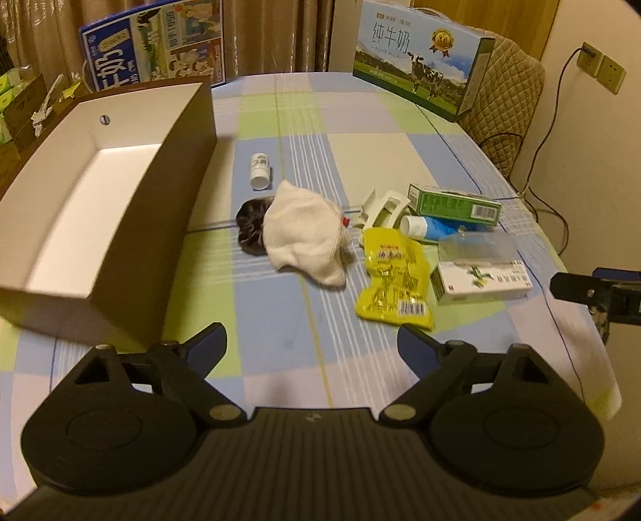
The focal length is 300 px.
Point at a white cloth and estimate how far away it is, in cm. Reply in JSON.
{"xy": [305, 234], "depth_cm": 27.1}
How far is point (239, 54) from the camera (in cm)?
121.0
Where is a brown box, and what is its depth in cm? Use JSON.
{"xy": [96, 205], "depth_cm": 33.5}
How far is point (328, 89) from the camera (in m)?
0.56
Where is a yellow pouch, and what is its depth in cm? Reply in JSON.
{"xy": [395, 297], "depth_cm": 27.7}
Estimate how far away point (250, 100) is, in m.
0.51
